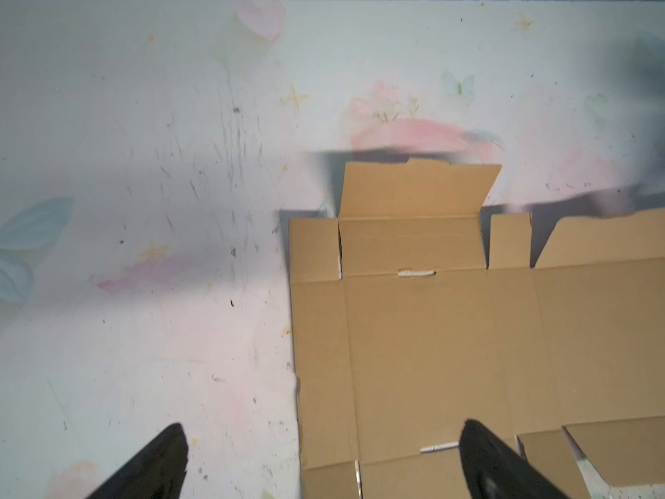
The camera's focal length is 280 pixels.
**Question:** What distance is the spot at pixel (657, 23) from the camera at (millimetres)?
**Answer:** It's about 456 mm away.

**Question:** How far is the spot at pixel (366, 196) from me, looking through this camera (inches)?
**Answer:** I'd estimate 10.4 in.

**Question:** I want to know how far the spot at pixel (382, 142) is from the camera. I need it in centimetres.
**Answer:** 31.1 cm, roughly.

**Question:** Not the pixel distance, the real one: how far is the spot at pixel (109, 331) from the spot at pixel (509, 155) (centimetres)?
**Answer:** 43.5 cm

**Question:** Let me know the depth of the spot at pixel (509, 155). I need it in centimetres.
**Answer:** It's 34.1 cm away.

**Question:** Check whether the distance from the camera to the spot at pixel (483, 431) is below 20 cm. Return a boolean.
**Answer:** true

